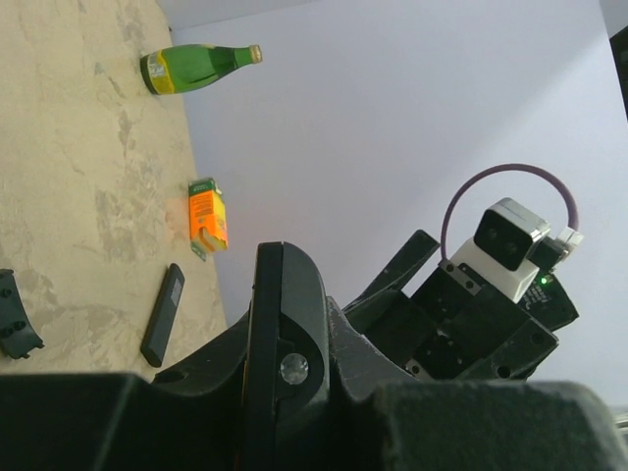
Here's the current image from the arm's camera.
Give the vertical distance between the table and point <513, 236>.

It's 364 mm up.

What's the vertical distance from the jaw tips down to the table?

The drop is 214 mm.

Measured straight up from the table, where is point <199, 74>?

It's 86 mm up.

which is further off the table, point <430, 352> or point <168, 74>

It's point <430, 352>.

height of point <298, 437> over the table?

Its height is 216 mm.

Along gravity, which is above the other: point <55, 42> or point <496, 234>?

It's point <496, 234>.

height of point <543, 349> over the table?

It's 356 mm up.

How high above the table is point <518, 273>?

It's 370 mm up.

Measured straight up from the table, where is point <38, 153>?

It's 0 mm up.

